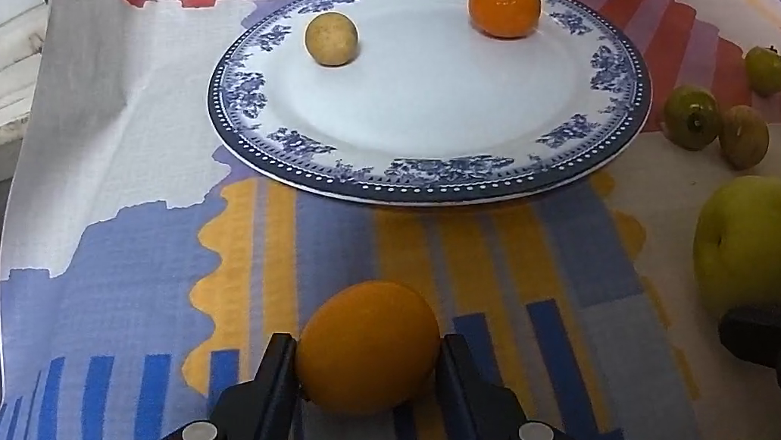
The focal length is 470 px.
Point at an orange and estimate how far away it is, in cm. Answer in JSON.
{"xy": [367, 347], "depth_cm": 10.5}
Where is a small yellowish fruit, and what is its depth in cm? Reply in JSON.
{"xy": [330, 39], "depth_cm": 21.8}
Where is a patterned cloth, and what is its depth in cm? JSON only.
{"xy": [523, 260], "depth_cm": 14.6}
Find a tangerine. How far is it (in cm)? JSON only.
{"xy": [504, 4], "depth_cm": 21.6}
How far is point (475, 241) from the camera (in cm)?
15.3
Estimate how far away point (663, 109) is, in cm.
17.0
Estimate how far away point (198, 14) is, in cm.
28.2
